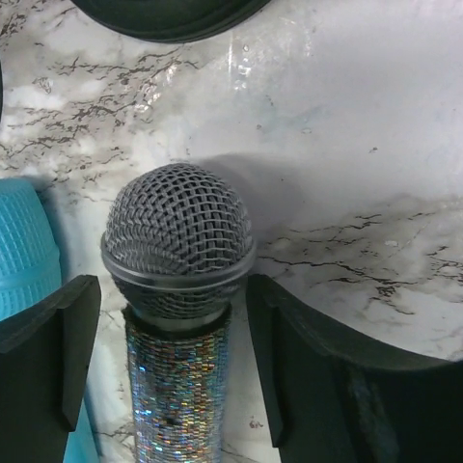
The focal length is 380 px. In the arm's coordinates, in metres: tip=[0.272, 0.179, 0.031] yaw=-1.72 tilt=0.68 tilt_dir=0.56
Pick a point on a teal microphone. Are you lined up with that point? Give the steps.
Teal microphone: at (3, 246)
Where the gripper would land if lowered vertically: (173, 283)
Gap right in the image: about -0.071 m
Gap up in the image: about 0.010 m
Image right, in the arm's axes = (cos(yaw), sin(yaw)) = (cos(-1.72), sin(-1.72)) = (-0.149, -0.989)
Image up, in the arm's axes = (-sin(yaw), cos(yaw)) = (0.989, -0.149)
Move = gap right * image right + gap up * image up = -0.071 * (-0.149, -0.989) + 0.010 * (0.989, -0.149) = (0.020, 0.069) m
Goal = tip + move = (0.272, 0.179) + (0.020, 0.069) = (0.292, 0.248) m
Length of the move = sqrt(0.020^2 + 0.069^2) = 0.072 m
Lined up (within 0.02 m)? 0.072 >= 0.02, so no
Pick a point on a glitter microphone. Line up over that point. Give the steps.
Glitter microphone: at (178, 241)
Where the gripper would land if lowered vertically: (173, 283)
Gap right in the image: about 0.015 m
Gap up in the image: about 0.029 m
Image right, in the arm's axes = (cos(yaw), sin(yaw)) = (cos(-1.72), sin(-1.72)) = (-0.149, -0.989)
Image up, in the arm's axes = (-sin(yaw), cos(yaw)) = (0.989, -0.149)
Move = gap right * image right + gap up * image up = 0.015 * (-0.149, -0.989) + 0.029 * (0.989, -0.149) = (0.026, -0.019) m
Goal = tip + move = (0.272, 0.179) + (0.026, -0.019) = (0.298, 0.160) m
Length of the move = sqrt(0.026^2 + (-0.019)^2) = 0.032 m
Lined up to begin with (within 0.02 m)? 0.032 >= 0.02, so no
